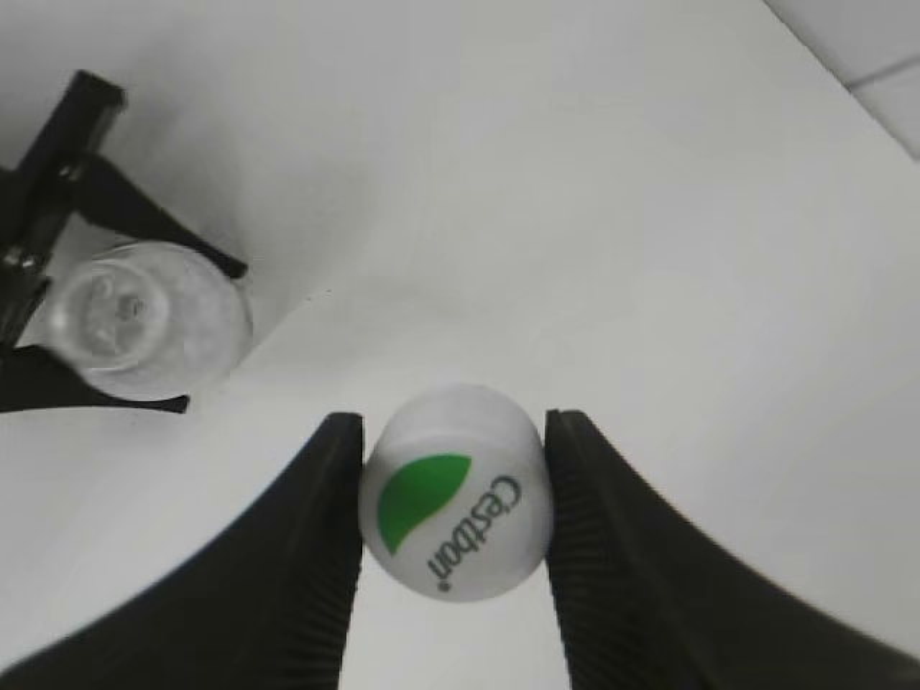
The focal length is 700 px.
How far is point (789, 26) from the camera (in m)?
0.414
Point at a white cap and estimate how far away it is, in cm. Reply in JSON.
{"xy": [454, 482], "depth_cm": 10.5}
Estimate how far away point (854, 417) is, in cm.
41.8
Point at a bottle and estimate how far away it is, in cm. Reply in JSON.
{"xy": [183, 315], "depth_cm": 23.1}
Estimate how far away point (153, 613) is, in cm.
6.7
